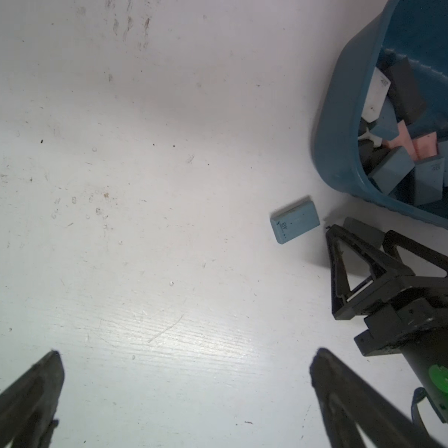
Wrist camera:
sensor-to-blue eraser at [299, 220] distance (mm) ... 246
the neighbour eraser at [378, 87] gripper-relative location (mm; use signs: + is right and up and forward) ... [+170, +86, +189]
the blue eraser at [299, 220] L-R distance from jaws (mm; count right as positive) ... +107
